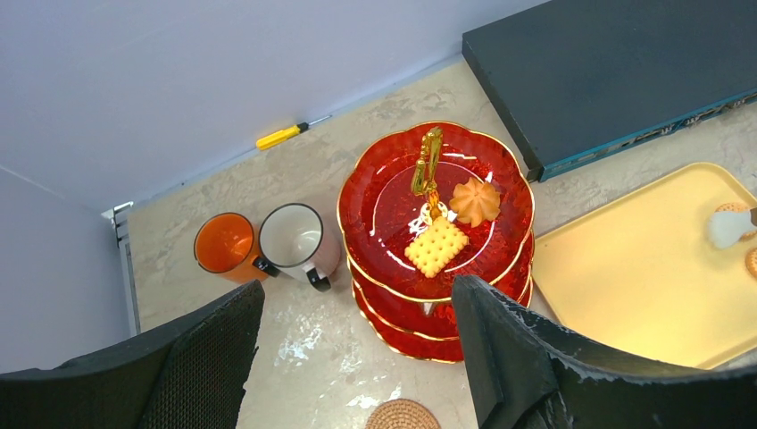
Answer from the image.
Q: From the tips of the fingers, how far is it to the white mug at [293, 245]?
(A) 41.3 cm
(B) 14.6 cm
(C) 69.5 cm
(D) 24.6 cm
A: A
